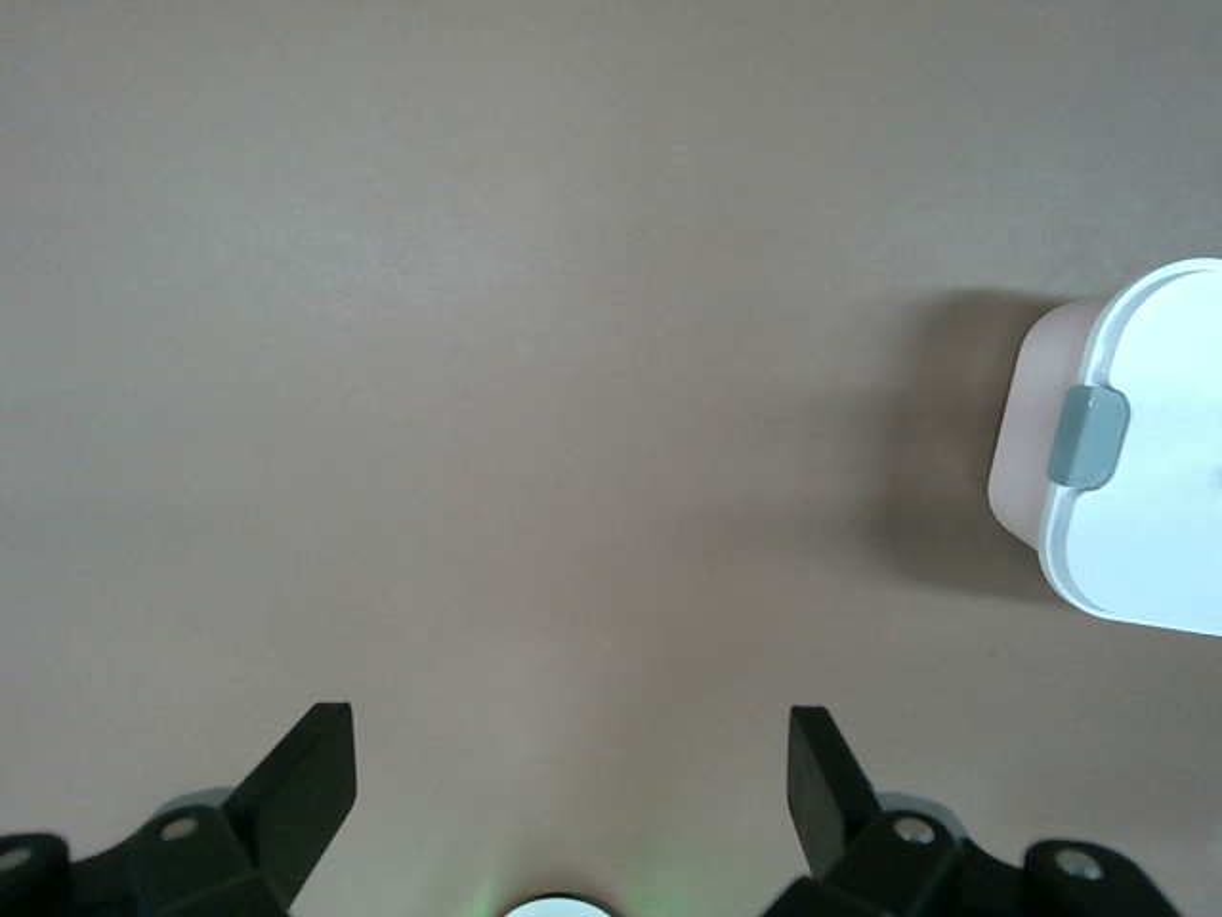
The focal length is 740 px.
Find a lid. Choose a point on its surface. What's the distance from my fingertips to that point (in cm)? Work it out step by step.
Where the fingertips would meet: pixel (570, 746), depth ≈ 16.4 cm
Lid: pixel (1131, 533), depth ≈ 47.9 cm
Ahead = object depth − fingertip depth = 47.9 − 16.4 = 31.5 cm
Right of the fingertips ≈ 34.6 cm
Down from the fingertips ≈ -1.8 cm
Distance = √(ahead² + right² + down²) = √(31.5² + 34.6² + (-1.8)²) = 46.8 cm
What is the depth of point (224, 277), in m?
0.600
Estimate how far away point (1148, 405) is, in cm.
46.3
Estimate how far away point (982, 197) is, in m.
0.584
